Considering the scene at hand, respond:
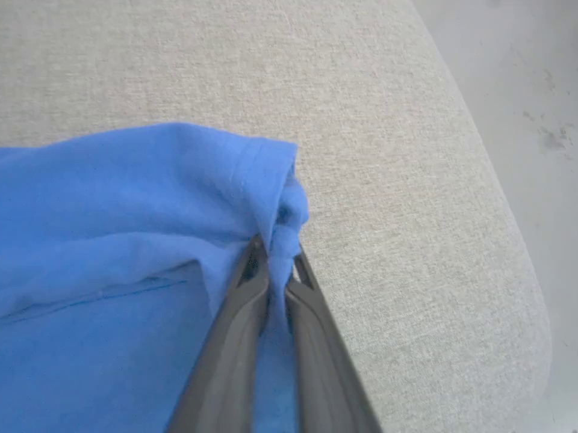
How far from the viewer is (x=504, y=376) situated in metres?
0.188

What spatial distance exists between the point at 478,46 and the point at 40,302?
1071 mm

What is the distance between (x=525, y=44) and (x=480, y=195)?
3.194 ft

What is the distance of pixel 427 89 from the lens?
23.9cm

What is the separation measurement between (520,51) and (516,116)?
0.241 metres

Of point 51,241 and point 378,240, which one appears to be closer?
point 51,241

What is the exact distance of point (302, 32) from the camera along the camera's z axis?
0.218 m

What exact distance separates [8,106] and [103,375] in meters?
0.144

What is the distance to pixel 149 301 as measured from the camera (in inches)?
5.09

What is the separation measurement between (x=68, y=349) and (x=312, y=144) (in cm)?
16.3

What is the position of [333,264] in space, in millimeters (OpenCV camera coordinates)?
(24, 26, 166)

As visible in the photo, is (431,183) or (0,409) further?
(431,183)

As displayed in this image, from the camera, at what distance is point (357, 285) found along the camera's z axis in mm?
169

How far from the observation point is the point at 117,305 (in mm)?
125

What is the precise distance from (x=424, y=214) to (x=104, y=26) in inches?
9.11

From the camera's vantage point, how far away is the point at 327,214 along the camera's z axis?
17.3 centimetres

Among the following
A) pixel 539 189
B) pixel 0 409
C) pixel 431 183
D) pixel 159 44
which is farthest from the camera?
pixel 539 189

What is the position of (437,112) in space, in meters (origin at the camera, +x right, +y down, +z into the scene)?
(0.112, -0.078, 0.233)

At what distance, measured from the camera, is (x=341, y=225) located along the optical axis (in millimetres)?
174

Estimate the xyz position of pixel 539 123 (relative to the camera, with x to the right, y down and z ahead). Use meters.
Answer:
(0.629, -0.234, 0.779)

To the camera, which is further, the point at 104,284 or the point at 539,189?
the point at 539,189

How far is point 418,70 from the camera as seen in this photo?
0.803ft

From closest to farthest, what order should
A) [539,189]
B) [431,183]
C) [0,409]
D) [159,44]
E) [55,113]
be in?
[0,409], [55,113], [159,44], [431,183], [539,189]
